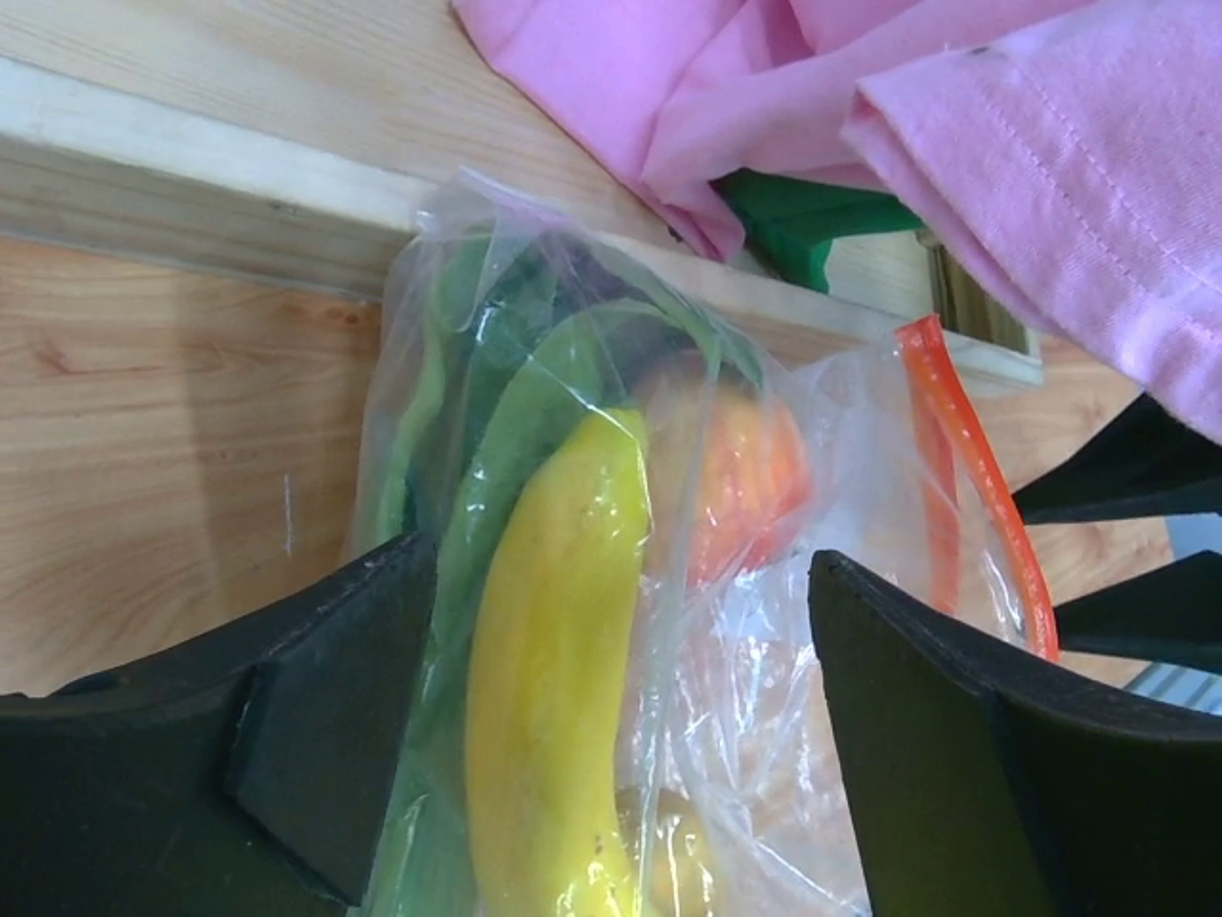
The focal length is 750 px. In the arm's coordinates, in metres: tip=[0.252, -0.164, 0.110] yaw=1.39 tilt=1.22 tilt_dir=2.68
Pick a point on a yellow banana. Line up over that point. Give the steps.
Yellow banana: at (545, 650)
Where the gripper would land: (601, 561)
Error right in the picture ≈ -0.009 m
Error up in the picture ≈ -0.018 m
Picture right, in the arm's axes = (cos(yaw), sin(yaw)) = (cos(1.39), sin(1.39)) = (0.180, 0.984)
Picture up, in the arm's axes = (-sin(yaw), cos(yaw)) = (-0.984, 0.180)
Move = error right × picture right + error up × picture up = -0.009 × (0.180, 0.984) + (-0.018) × (-0.984, 0.180) = (0.016, -0.012) m
Goal = tip + move = (0.252, -0.164) + (0.016, -0.012) = (0.268, -0.176) m
Length of the move = √(0.016² + (-0.012)²) = 0.02000 m
Lined up already (within 0.02 m)? 0.02000 ≥ 0.02, so no
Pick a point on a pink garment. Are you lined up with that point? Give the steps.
Pink garment: at (1070, 172)
Where the gripper would land: (601, 561)
Error right in the picture ≈ 0.028 m
Error up in the picture ≈ 0.057 m
Picture right, in the arm's axes = (cos(yaw), sin(yaw)) = (cos(1.39), sin(1.39)) = (0.180, 0.984)
Picture up, in the arm's axes = (-sin(yaw), cos(yaw)) = (-0.984, 0.180)
Move = error right × picture right + error up × picture up = 0.028 × (0.180, 0.984) + 0.057 × (-0.984, 0.180) = (-0.051, 0.038) m
Goal = tip + move = (0.252, -0.164) + (-0.051, 0.038) = (0.201, -0.126) m
Length of the move = √((-0.051)² + 0.038²) = 0.064 m
Lined up (within 0.02 m)? 0.064 ≥ 0.02, so no
